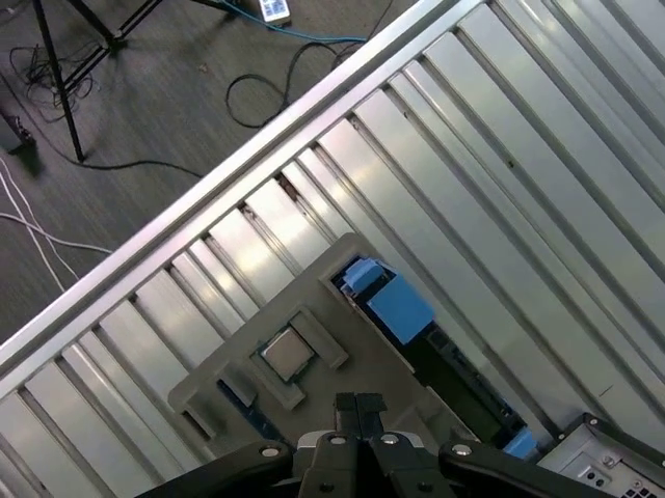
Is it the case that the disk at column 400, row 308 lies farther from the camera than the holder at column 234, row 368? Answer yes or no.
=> no
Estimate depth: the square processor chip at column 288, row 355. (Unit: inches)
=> 12.9 inches
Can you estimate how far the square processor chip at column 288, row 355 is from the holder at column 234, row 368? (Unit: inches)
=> 1.8 inches
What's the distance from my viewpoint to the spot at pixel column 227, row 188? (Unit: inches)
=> 14.1 inches
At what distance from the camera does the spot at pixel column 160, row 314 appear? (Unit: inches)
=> 13.6 inches
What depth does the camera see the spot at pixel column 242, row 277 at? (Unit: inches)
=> 13.7 inches
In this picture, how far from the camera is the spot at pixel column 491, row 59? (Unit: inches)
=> 14.0 inches
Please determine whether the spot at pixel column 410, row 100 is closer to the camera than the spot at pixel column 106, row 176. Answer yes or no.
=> yes
